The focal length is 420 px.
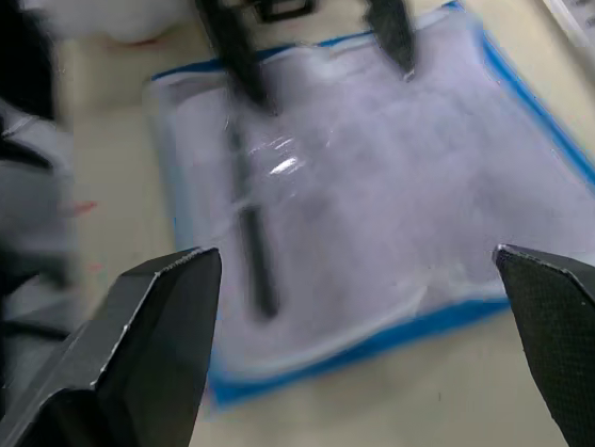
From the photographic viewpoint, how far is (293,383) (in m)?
0.146

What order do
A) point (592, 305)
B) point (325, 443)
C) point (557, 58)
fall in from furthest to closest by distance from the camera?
point (557, 58)
point (325, 443)
point (592, 305)

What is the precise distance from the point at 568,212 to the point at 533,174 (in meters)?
0.023

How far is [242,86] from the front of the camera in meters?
0.183

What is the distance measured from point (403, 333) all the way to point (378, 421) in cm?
3.2

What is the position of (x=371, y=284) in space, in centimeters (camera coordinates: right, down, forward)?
(2.9, 2.4, 16.3)

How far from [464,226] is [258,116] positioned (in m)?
0.109

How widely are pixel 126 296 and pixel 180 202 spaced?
129 mm

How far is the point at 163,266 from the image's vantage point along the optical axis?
75 mm

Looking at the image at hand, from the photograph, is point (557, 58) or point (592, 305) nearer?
point (592, 305)

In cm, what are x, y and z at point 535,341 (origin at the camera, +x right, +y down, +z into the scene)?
(4.7, 2.4, 8.1)

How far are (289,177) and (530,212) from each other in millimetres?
106

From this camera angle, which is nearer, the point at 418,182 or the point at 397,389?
the point at 397,389

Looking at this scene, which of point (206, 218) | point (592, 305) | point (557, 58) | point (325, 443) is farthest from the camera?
point (557, 58)

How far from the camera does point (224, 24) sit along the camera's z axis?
18.2 cm

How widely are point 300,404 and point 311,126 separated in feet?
0.411

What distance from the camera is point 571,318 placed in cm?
6.8

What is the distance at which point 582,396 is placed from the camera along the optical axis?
6.6 cm

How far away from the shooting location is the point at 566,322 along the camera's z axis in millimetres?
70

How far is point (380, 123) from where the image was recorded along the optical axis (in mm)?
205

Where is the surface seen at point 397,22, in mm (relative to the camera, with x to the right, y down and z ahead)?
(46, -93, 193)

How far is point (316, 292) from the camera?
0.163m

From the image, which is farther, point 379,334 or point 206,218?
point 206,218
